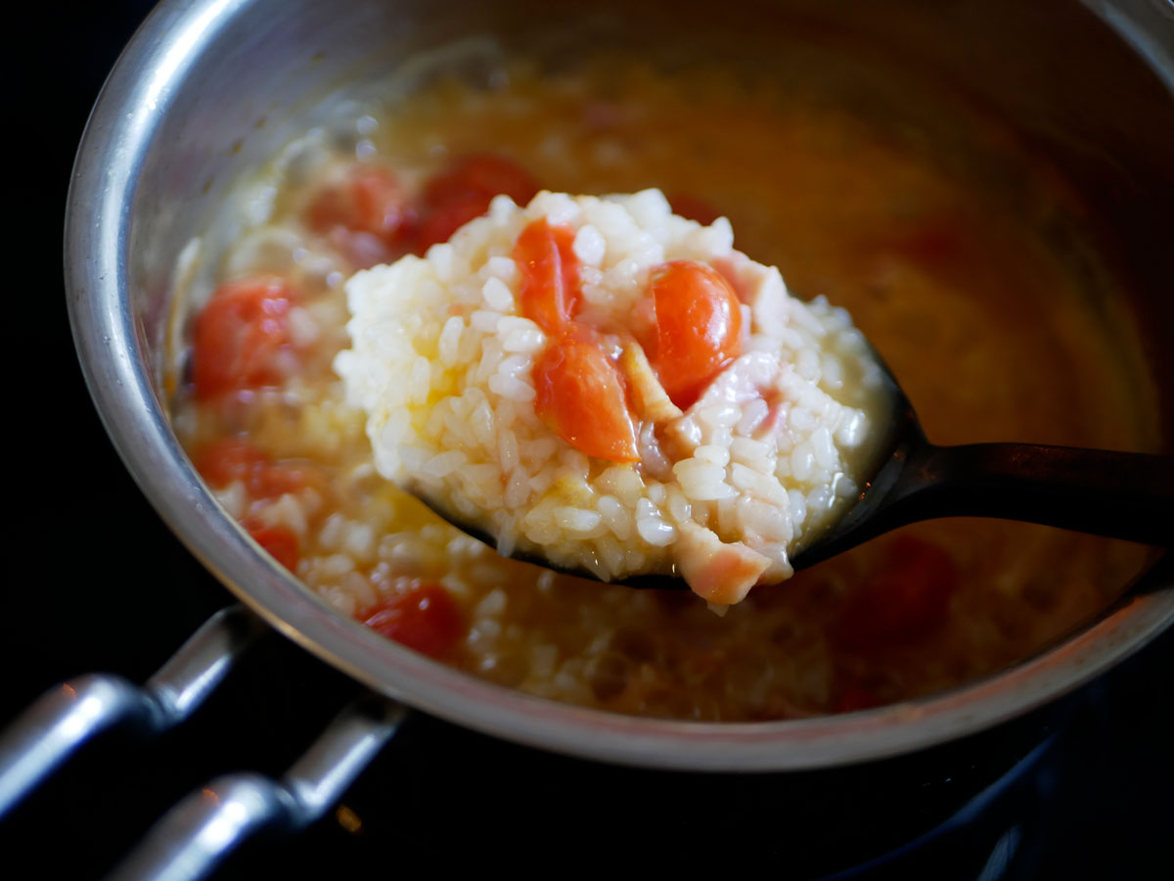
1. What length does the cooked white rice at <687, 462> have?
About 3.0 inches.
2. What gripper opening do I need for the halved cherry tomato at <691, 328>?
About 0.6 inches.
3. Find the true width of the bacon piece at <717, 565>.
About 0.5 inches.
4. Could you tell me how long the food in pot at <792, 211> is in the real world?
About 6.6 inches.
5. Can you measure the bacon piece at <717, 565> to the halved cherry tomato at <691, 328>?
About 1.3 inches.
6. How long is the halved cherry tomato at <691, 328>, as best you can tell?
About 0.8 inches.
